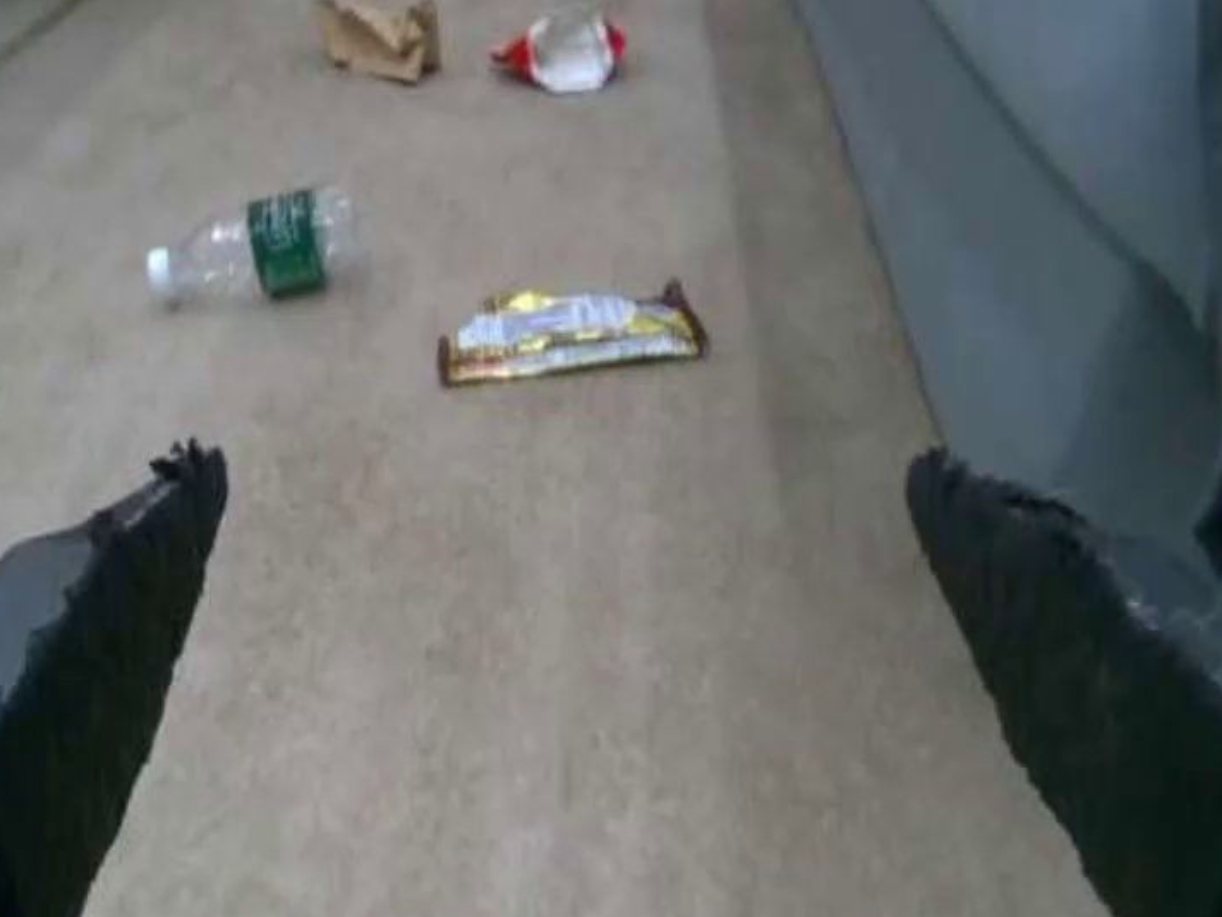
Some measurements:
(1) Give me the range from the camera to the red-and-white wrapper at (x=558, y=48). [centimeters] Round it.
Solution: About 100 centimeters.
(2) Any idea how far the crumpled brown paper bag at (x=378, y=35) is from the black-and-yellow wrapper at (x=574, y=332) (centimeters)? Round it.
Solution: Just about 54 centimeters.
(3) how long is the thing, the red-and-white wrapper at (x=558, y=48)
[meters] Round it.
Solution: That's around 0.16 meters.
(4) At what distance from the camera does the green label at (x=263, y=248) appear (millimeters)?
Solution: Around 698 millimeters.
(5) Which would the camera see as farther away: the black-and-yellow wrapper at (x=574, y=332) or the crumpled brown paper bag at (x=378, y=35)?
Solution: It's the crumpled brown paper bag.
